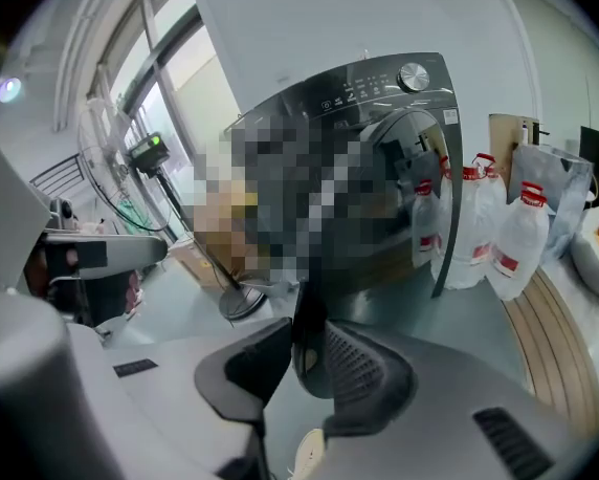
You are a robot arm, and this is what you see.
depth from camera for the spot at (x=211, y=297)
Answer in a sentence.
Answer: The camera sees the spot at (x=211, y=297) at a depth of 1.35 meters.
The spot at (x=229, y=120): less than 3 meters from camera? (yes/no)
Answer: yes
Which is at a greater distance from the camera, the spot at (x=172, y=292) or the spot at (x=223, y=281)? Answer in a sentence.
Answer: Ranking the spot at (x=172, y=292) and the spot at (x=223, y=281) by depth, the farther comes out as the spot at (x=172, y=292).
